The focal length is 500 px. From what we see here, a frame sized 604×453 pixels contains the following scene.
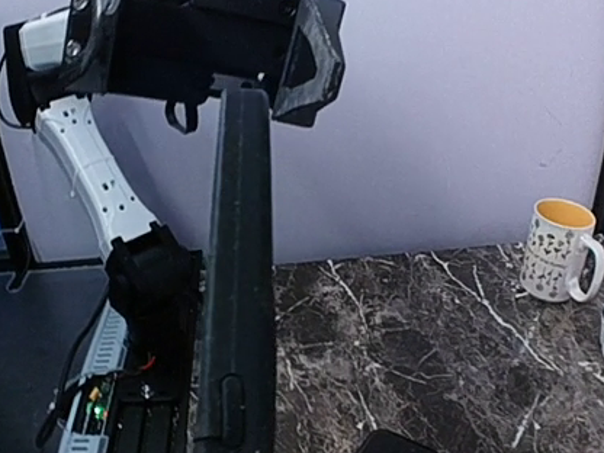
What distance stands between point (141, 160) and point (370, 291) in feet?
1.210

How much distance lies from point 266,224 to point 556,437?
48.6 cm

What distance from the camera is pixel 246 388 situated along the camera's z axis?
2.76 inches

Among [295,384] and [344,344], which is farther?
[344,344]

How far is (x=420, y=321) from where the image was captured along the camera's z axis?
23.89 inches

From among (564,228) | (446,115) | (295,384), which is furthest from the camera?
(446,115)

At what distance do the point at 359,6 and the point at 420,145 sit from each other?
225mm

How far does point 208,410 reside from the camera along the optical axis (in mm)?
68

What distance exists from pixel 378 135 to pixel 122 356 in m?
0.462

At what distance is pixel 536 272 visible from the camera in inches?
24.52

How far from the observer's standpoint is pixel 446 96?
27.64 inches

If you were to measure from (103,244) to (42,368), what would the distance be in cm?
19.0

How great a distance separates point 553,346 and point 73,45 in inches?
23.34

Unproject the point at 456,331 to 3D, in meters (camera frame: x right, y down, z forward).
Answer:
(0.193, 0.127, 0.587)

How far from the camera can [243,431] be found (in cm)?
6.6

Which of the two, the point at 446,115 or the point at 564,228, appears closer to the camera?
the point at 564,228

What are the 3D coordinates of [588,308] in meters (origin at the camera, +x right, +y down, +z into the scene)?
(0.403, 0.108, 0.613)

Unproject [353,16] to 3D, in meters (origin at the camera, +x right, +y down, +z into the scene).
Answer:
(0.075, -0.281, 0.630)

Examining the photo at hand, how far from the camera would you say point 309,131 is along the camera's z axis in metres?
0.694

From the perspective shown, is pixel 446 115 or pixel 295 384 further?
pixel 446 115

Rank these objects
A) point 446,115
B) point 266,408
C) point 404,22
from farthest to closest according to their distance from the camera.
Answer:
1. point 446,115
2. point 404,22
3. point 266,408

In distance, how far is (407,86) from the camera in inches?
27.07

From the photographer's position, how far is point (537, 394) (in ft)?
1.604
